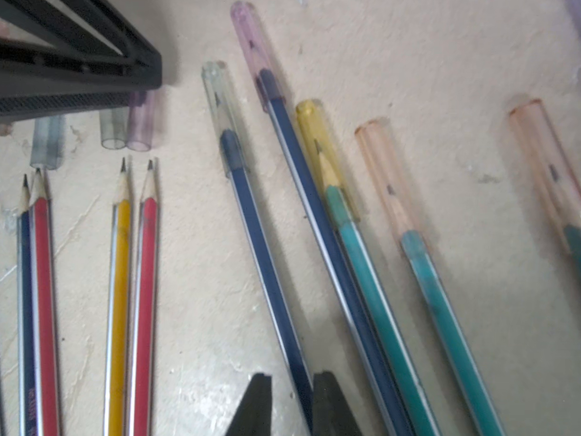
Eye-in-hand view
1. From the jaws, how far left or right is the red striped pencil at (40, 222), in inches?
left: 5 in
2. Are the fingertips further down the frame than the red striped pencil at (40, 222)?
yes
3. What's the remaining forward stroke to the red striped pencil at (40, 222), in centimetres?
~6 cm
